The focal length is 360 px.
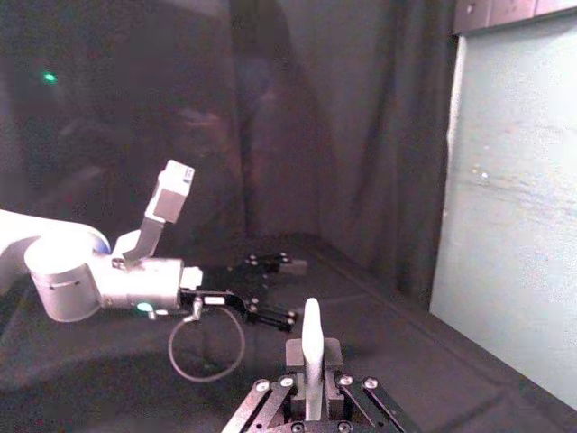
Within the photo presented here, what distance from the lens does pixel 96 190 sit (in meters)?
0.766

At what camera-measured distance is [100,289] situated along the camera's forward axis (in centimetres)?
38.0

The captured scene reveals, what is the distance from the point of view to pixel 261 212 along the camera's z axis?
2.968ft

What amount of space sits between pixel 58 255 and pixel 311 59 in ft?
2.158

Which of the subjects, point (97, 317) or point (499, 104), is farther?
point (499, 104)

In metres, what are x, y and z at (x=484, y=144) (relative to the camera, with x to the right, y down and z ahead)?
(0.437, -0.162, 0.784)

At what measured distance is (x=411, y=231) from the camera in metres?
0.906

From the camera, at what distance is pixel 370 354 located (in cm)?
47.7

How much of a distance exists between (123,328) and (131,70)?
1.657 feet

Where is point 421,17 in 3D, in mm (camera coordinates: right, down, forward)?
(298, -446, 784)

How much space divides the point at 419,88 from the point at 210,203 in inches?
22.10

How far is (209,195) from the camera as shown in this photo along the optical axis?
84.7cm

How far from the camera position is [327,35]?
0.790 meters

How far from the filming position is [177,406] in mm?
389

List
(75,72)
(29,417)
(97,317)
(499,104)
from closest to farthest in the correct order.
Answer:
(29,417)
(97,317)
(75,72)
(499,104)

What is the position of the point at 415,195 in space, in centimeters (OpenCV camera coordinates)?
(31.8, -5.5, 88.5)

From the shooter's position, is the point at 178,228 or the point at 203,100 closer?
the point at 203,100

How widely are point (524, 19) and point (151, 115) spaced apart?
2.446ft

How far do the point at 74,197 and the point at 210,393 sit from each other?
565 mm

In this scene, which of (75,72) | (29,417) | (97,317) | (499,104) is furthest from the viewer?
(499,104)

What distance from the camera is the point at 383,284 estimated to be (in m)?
0.671

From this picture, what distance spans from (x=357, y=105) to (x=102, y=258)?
0.666 metres

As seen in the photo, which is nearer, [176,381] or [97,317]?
[176,381]
